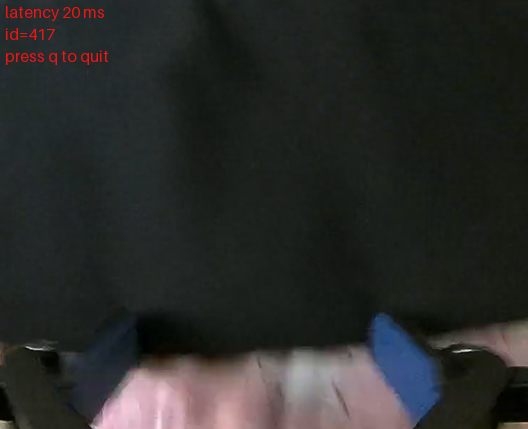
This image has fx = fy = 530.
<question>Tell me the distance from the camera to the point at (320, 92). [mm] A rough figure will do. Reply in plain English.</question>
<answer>Looks like 186 mm.</answer>
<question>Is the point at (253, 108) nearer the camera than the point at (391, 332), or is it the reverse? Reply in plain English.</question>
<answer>The point at (391, 332) is the nearer one.</answer>
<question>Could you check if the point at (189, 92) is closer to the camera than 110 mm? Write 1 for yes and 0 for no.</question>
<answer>0</answer>
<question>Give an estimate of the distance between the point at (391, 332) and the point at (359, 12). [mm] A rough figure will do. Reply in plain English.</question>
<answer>About 133 mm.</answer>
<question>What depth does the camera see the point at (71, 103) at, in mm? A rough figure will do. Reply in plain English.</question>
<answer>187 mm, roughly.</answer>
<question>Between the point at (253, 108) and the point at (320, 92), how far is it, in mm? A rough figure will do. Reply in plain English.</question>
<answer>~25 mm</answer>
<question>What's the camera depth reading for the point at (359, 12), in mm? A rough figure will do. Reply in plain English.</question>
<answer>The point at (359, 12) sits about 197 mm away.</answer>
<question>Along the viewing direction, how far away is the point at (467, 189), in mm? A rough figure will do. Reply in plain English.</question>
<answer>Roughly 175 mm.</answer>
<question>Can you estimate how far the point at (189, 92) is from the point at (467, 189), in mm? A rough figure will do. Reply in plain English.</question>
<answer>About 103 mm.</answer>
